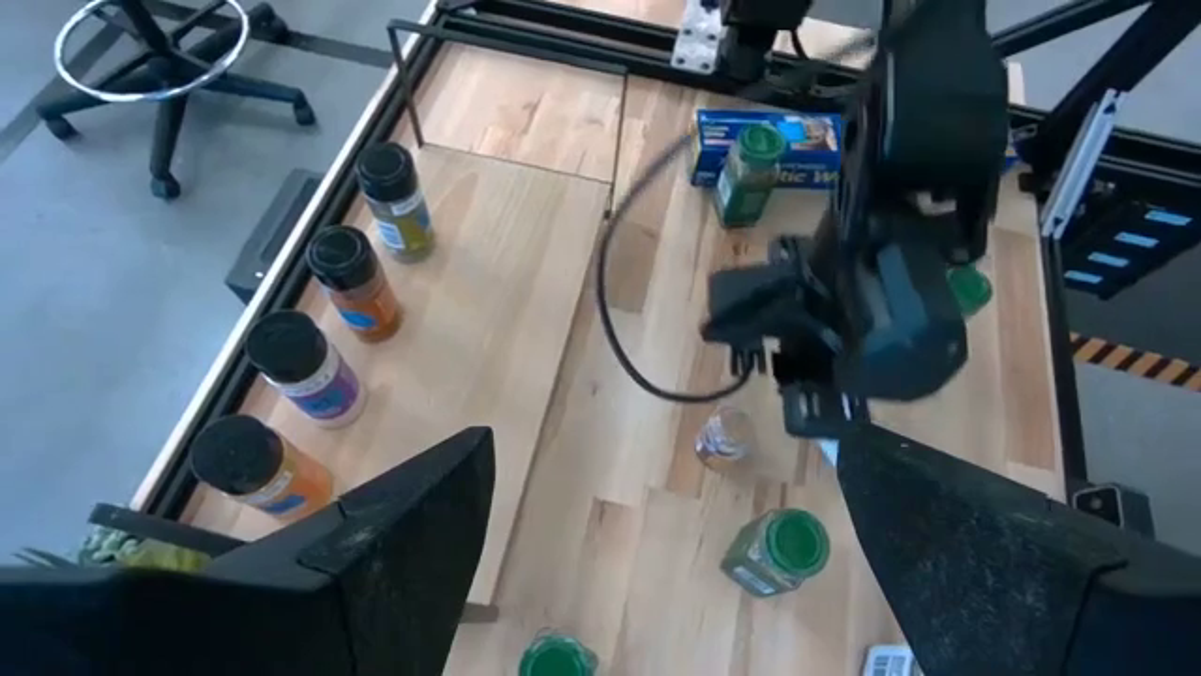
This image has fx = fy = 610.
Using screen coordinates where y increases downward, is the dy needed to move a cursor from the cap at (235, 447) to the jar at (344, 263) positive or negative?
Negative
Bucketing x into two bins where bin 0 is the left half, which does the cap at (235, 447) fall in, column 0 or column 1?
Column 0
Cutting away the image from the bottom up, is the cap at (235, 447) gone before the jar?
Yes
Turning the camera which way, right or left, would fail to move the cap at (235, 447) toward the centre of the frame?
Right
